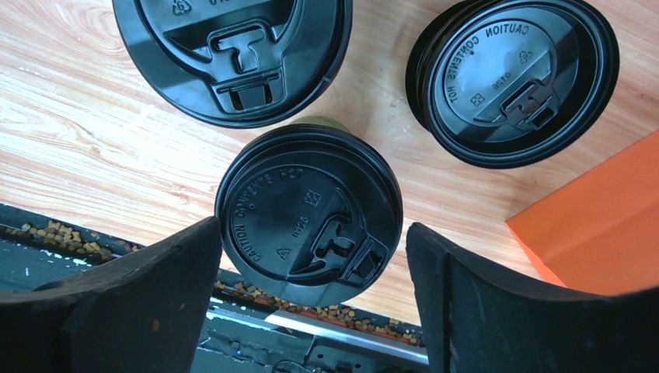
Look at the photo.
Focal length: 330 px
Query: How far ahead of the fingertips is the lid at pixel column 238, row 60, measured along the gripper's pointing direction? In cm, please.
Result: 3.1
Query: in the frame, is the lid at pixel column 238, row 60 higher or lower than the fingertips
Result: higher
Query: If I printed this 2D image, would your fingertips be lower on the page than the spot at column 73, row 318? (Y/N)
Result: N
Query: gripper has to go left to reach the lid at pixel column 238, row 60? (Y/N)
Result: Y
